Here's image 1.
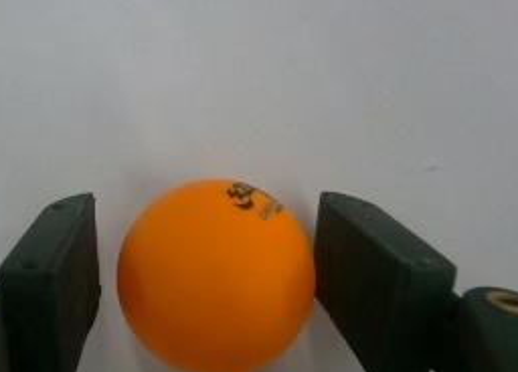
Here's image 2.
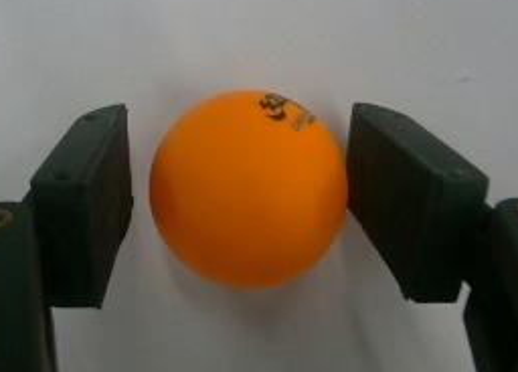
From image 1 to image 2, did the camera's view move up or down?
Down.
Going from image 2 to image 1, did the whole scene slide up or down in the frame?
Down.
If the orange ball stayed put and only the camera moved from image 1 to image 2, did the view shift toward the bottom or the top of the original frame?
The bottom.
